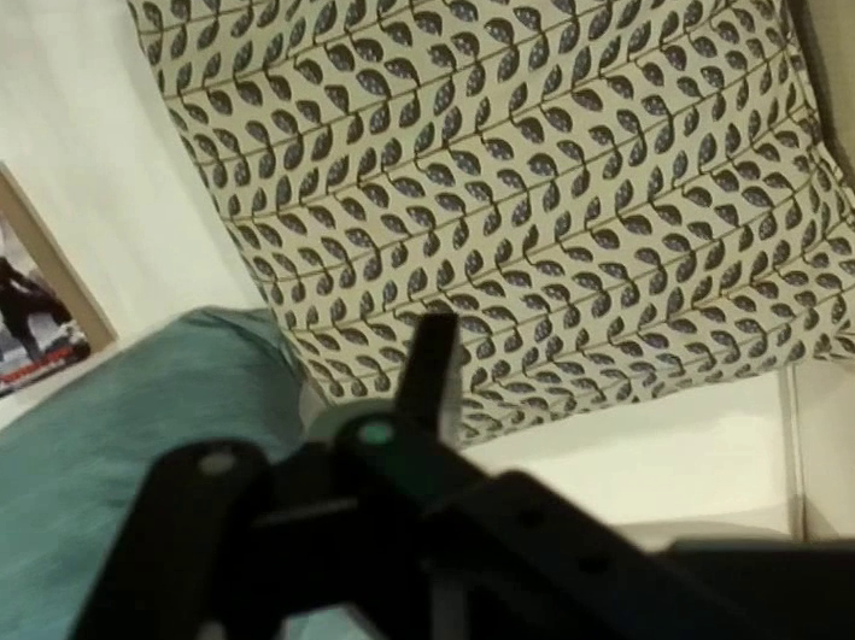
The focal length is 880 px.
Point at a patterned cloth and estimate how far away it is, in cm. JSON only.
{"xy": [469, 43], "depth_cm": 52.7}
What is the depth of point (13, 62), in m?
0.70
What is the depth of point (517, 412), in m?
0.65
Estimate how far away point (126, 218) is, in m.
0.74
